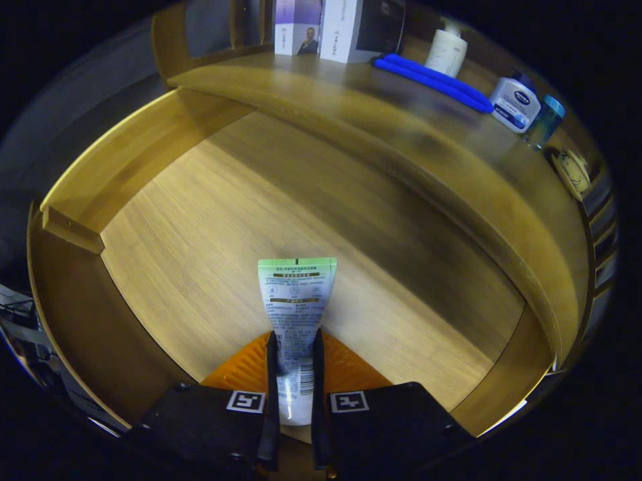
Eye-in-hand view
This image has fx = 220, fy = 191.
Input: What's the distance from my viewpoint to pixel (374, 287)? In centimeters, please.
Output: 17.2 centimeters.
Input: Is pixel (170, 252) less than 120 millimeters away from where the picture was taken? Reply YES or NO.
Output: NO.
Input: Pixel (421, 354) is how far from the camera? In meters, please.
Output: 0.151 meters.
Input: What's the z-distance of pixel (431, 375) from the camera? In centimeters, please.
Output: 14.2 centimeters.
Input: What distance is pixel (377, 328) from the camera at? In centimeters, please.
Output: 15.9 centimeters.
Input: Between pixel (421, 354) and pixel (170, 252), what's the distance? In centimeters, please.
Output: 25.1 centimeters.
